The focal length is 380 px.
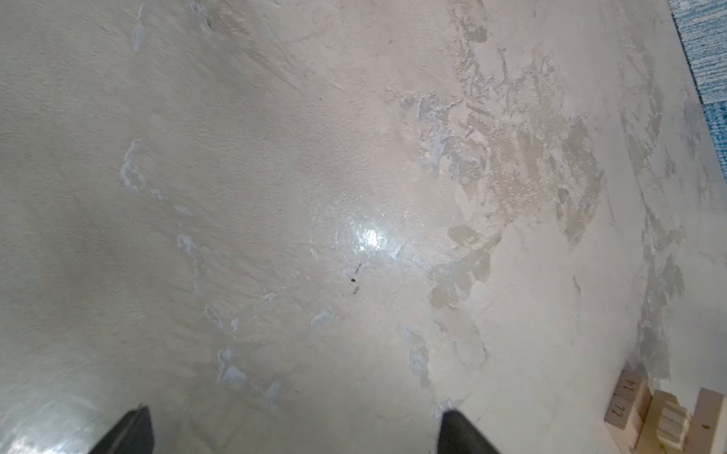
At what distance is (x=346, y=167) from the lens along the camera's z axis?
0.636 feet

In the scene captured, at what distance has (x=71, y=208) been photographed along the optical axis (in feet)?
0.392

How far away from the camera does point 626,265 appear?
1.331 ft

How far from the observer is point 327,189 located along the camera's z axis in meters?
0.187

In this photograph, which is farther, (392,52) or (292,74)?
(392,52)

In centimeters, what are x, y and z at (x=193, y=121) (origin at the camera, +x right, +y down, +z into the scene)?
(-6.9, -3.9, 14.3)

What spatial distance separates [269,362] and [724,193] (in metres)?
0.649

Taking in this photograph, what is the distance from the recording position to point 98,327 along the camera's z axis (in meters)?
0.130

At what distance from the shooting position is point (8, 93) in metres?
0.104

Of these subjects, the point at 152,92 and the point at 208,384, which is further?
the point at 208,384

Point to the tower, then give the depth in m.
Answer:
[664, 432], 0.376 m

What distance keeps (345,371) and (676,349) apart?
1.457ft

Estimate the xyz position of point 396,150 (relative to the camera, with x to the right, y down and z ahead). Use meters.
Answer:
(0.016, -0.040, 0.215)

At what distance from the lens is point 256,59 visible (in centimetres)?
15.8

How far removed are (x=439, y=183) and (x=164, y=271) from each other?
16.0 cm

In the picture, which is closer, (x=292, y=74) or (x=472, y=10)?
(x=292, y=74)

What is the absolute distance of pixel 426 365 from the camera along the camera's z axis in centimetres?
24.3

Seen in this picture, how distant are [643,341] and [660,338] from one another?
4.0 centimetres
